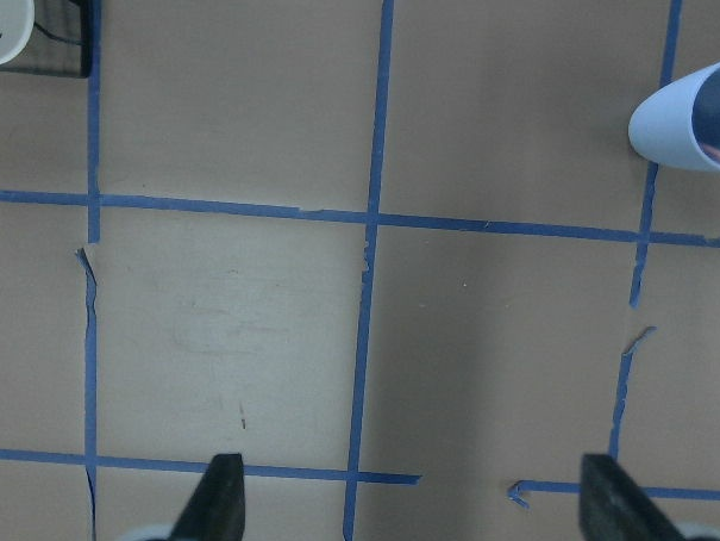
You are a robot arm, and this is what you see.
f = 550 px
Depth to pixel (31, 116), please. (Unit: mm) about 465 mm
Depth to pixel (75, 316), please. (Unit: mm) about 489 mm
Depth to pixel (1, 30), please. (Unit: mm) about 365 mm
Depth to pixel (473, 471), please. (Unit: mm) about 511 mm
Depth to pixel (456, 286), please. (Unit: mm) about 488 mm
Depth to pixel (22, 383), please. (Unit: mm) about 496 mm
